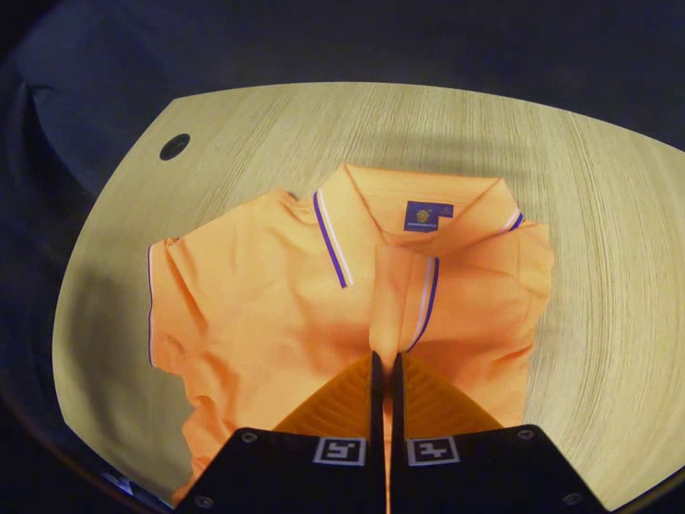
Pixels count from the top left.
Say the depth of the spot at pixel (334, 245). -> roughly 23 cm
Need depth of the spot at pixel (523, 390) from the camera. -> roughly 17 cm
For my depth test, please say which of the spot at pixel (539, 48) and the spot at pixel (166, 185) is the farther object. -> the spot at pixel (166, 185)
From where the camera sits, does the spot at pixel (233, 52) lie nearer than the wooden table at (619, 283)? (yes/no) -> no
